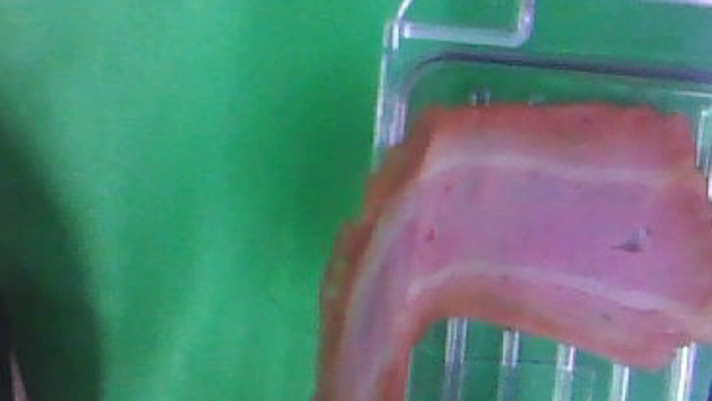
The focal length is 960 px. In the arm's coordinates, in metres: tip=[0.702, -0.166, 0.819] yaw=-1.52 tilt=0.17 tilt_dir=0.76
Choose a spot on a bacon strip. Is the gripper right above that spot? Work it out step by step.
Bacon strip: at (525, 245)
Going straight down, the gripper lands at: (380, 298)
Offset right in the picture ≈ 0.026 m
Offset up in the picture ≈ -0.010 m, after correcting for the viewing angle (in raw pixels, the point is above the landing spot)
Picture right, in the arm's axes = (cos(yaw), sin(yaw)) = (cos(-1.52), sin(-1.52)) = (0.051, -0.999)
Picture up, in the arm's axes = (-sin(yaw), cos(yaw)) = (0.999, 0.051)
Move = offset right · picture right + offset up · picture up = 0.026 · (0.051, -0.999) + (-0.010) · (0.999, 0.051) = (-0.009, -0.026) m
Goal = tip + move = (0.702, -0.166) + (-0.009, -0.026) = (0.693, -0.192) m
Distance to move = √((-0.009)² + (-0.026)²) = 0.028 m
Lined up (within 0.02 m)? 0.028 ≥ 0.02, so no
